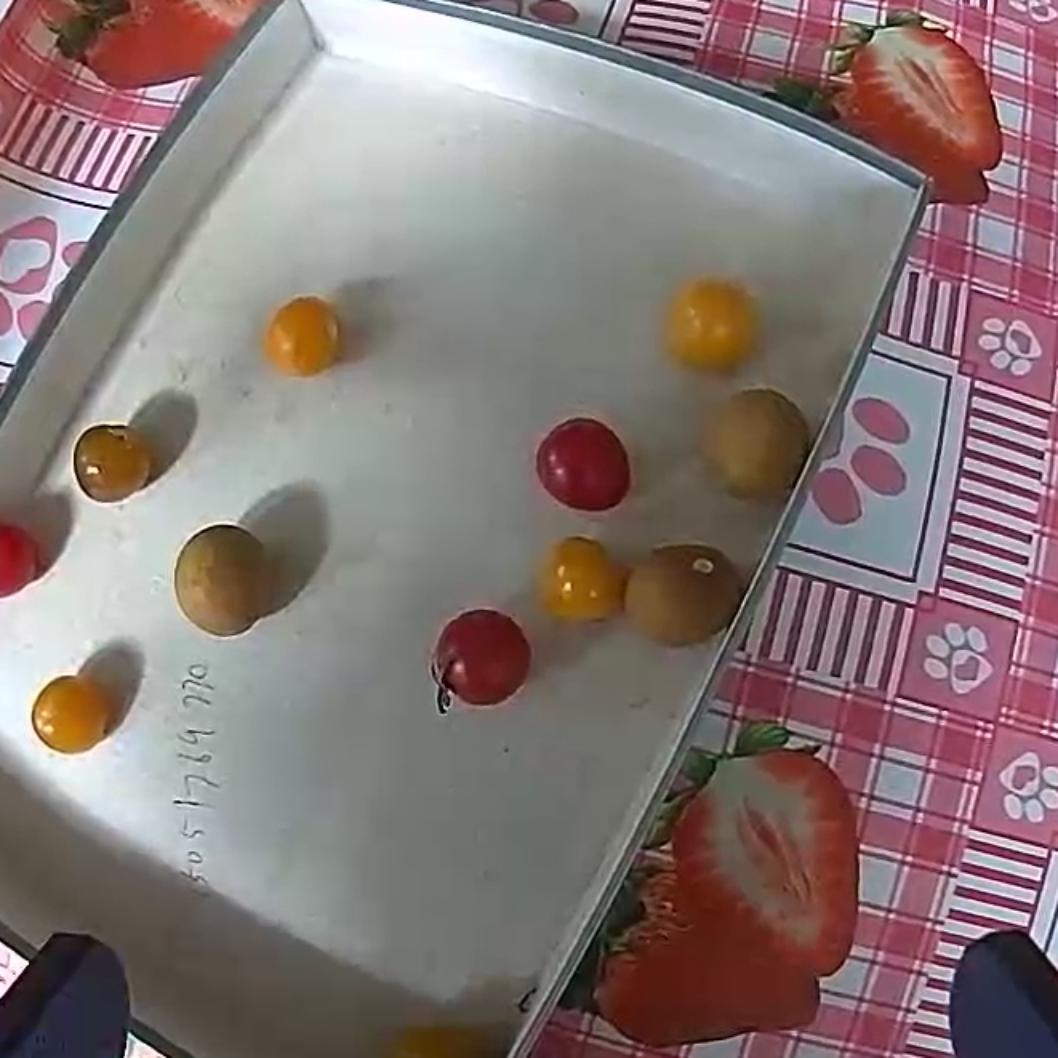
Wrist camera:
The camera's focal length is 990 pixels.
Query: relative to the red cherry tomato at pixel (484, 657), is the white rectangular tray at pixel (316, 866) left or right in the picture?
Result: left
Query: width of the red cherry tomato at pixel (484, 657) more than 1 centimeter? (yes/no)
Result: yes
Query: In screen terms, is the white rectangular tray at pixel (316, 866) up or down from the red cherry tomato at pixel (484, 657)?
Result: down
